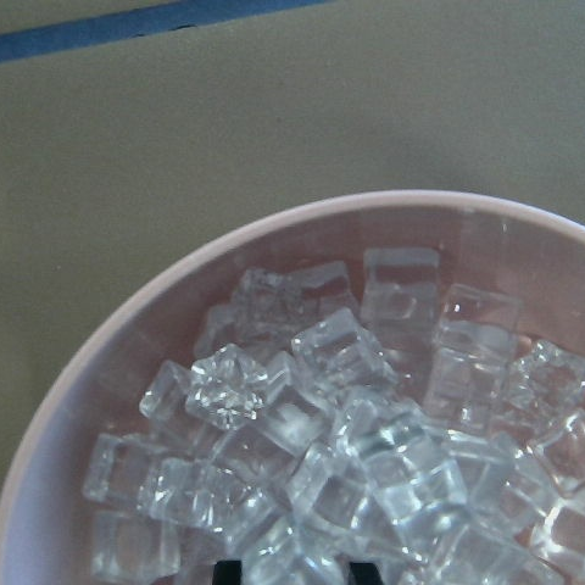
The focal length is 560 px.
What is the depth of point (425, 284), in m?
0.179
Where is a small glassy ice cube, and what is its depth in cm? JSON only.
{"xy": [133, 549], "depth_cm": 18.5}
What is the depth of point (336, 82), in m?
0.221
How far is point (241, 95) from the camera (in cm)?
22.0
